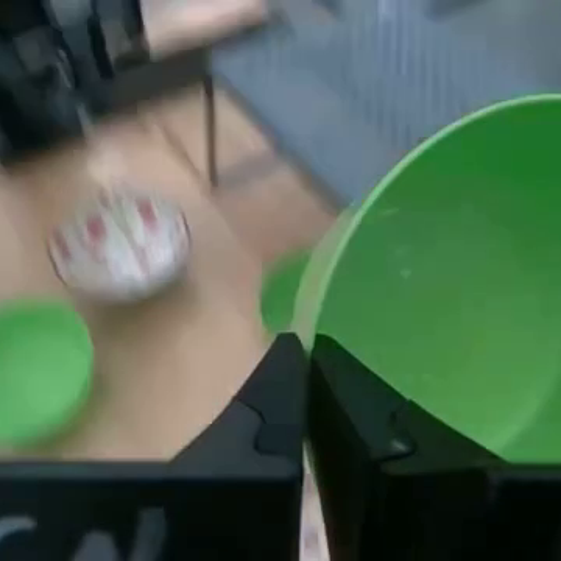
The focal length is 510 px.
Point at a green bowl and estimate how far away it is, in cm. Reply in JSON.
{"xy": [14, 368], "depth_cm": 42.5}
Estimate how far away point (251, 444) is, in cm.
6.1
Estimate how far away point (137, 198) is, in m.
0.481
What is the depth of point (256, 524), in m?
0.036
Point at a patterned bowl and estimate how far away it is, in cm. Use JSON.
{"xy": [117, 248], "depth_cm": 49.1}
